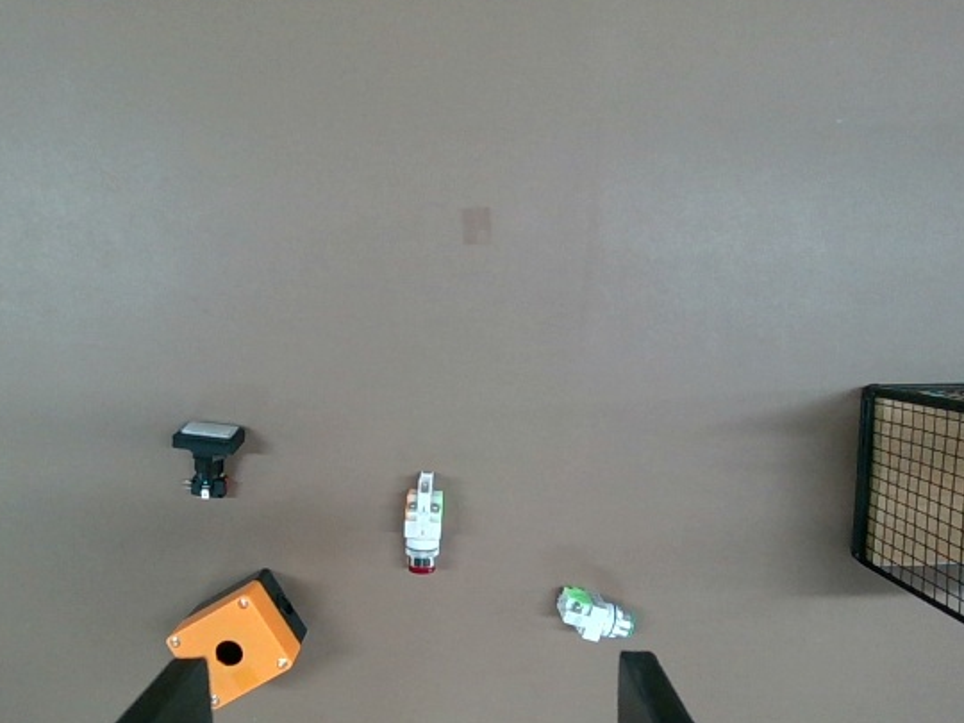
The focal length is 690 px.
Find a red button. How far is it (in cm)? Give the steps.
Pixel: (425, 525)
Endpoints: (423, 472), (423, 573)
Size in pixels = 573 − 472 = 101 px
Physical size ≈ 8.4 cm
Distance from the camera = focal length × physical size / size in pixels = 690 × 8.4 / 101 = 57.4 cm
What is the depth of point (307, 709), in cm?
62.2
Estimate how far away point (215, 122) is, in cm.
55.3
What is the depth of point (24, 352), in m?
0.57
